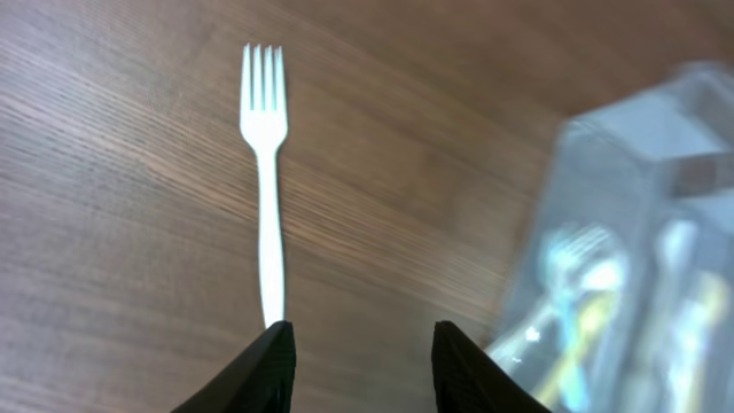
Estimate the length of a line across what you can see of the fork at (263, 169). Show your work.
Actual span ≈ 17.1 cm
Endpoints: (263, 51), (263, 320)
Apparent span = 320 − 51 = 269 px
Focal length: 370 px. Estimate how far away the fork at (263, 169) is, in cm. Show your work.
Distance = focal length × actual span ÷ apparent span = 370 × 17.1 ÷ 269 = 23.5 cm
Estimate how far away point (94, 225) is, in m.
0.20
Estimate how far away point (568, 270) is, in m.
0.32
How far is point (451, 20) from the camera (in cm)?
28.7
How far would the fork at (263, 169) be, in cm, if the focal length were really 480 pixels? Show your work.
Distance = focal length × actual span ÷ apparent span = 480 × 17.1 ÷ 269 = 30.5 cm
